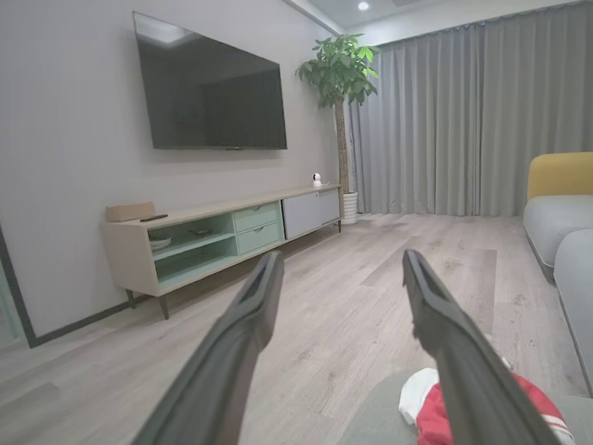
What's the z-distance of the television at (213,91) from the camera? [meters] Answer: 2.02
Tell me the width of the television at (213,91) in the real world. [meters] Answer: 0.73
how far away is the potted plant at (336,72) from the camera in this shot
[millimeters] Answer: 2981
